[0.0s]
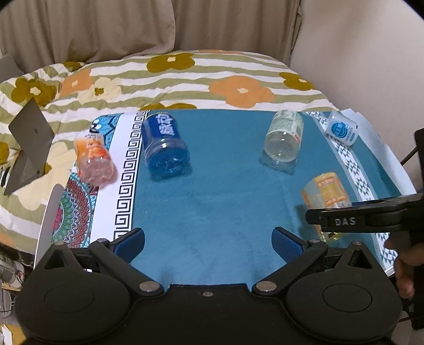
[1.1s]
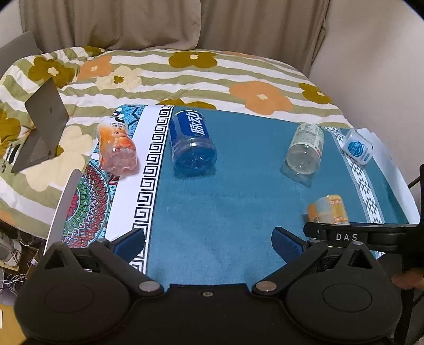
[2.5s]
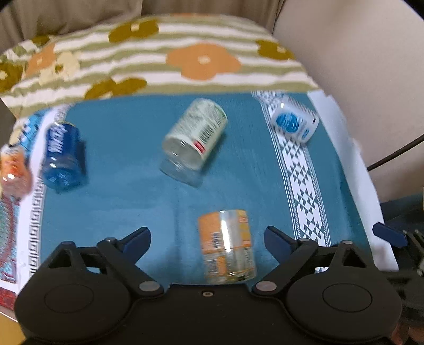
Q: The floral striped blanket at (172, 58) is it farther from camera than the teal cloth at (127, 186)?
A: Yes
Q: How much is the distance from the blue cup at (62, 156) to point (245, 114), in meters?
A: 0.302
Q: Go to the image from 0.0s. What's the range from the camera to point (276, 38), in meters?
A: 1.081
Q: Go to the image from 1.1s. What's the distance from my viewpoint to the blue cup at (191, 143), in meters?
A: 0.263
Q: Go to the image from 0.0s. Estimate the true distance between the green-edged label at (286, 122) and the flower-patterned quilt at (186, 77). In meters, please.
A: 0.693
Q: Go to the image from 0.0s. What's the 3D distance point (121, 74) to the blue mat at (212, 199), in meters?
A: 0.941
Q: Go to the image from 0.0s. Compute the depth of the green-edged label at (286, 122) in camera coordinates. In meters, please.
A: 0.296
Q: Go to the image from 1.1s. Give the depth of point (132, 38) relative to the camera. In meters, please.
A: 1.004
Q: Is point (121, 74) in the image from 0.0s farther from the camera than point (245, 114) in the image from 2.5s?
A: Yes
